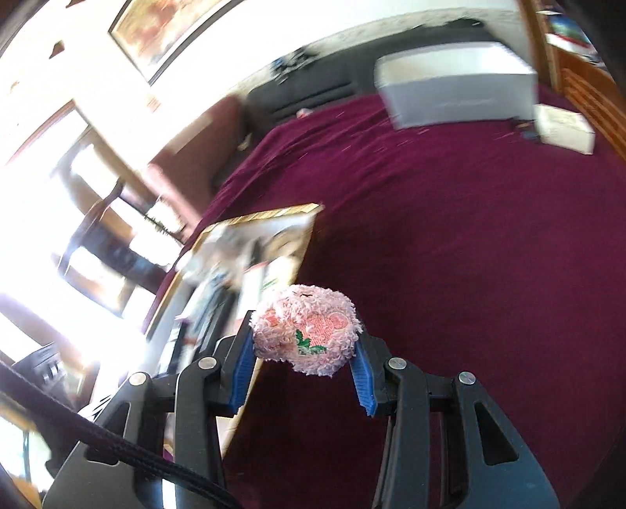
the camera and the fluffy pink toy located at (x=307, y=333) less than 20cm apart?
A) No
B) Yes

B

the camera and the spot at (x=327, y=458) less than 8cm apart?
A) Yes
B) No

B

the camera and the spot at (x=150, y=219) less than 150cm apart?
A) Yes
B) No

A

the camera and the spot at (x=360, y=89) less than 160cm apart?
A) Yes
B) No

A

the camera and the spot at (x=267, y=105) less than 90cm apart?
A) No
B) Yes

A

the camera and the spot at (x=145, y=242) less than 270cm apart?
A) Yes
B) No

A

